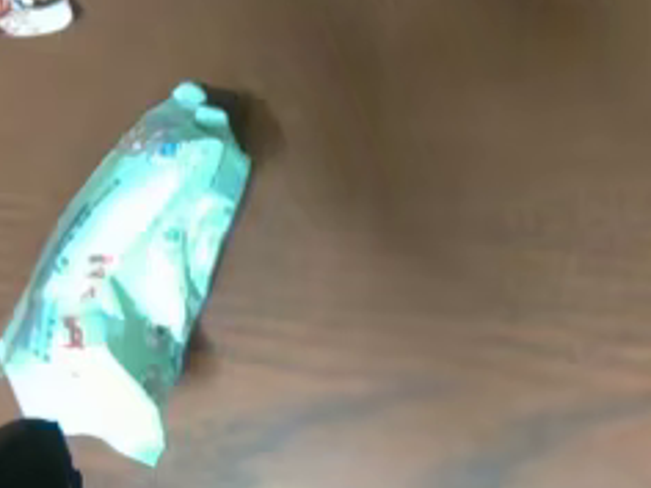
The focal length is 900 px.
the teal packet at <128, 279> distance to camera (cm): 29
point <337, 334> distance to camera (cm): 33
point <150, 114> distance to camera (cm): 33
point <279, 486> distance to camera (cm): 33
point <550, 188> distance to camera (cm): 33
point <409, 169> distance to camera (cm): 34
